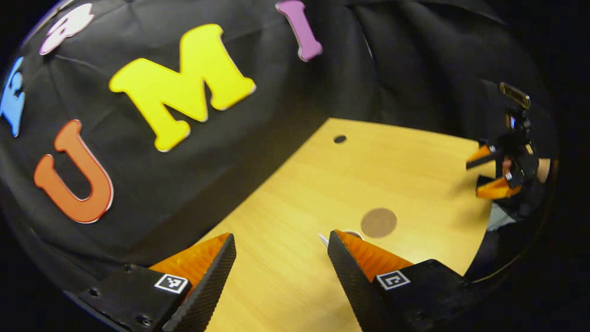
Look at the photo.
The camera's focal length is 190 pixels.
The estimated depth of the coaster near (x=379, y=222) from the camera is 37.7 cm.
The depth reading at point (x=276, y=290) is 33.2 cm.
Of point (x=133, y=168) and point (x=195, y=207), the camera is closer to point (x=133, y=168).
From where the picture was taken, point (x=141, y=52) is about 26.4 cm away.
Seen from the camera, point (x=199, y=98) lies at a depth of 40.7 cm.
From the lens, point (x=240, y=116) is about 49.2 cm away.
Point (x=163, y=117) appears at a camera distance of 36.7 cm.
